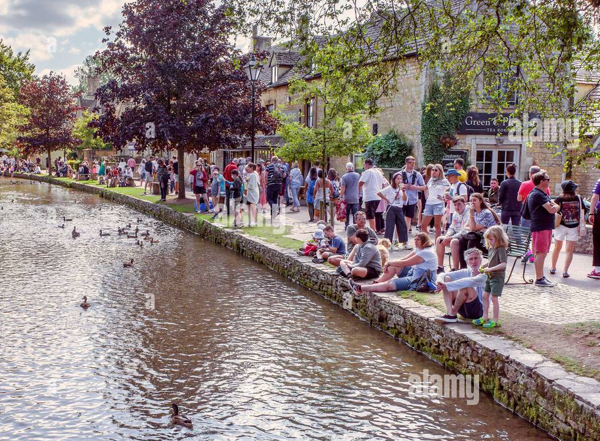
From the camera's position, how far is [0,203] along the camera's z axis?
2934 cm

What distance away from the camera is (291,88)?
21433 millimetres

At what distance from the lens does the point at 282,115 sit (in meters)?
24.7

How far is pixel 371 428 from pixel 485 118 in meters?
21.3

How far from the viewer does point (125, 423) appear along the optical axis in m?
6.13

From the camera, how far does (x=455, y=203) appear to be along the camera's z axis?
1079 cm

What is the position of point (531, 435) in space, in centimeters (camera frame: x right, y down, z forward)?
(228, 213, 623)

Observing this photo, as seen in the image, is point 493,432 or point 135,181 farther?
point 135,181

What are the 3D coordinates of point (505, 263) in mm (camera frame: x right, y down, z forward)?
(2574, 545, 8018)

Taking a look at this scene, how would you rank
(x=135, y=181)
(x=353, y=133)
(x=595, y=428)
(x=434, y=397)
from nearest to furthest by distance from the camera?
(x=595, y=428) < (x=434, y=397) < (x=353, y=133) < (x=135, y=181)

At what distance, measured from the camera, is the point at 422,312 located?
8904mm

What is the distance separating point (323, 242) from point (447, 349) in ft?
17.6

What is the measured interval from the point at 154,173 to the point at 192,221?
14001 millimetres

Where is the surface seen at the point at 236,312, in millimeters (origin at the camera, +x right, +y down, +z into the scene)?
(-1098, 1584, 10528)

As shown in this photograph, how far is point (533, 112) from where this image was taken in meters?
25.9

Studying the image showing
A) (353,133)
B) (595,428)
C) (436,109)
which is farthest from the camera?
(436,109)

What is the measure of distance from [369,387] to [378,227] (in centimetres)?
889

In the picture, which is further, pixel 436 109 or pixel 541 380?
pixel 436 109

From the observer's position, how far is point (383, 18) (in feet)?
33.3

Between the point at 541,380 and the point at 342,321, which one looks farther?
the point at 342,321

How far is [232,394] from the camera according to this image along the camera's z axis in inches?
275

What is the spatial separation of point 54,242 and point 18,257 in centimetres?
257

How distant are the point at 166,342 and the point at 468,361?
4.14 meters
